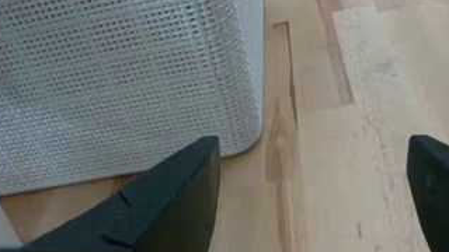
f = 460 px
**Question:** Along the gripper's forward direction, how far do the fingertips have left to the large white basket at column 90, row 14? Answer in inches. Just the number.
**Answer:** 6.2

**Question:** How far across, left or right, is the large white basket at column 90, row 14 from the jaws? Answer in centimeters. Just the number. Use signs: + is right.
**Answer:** -11.6

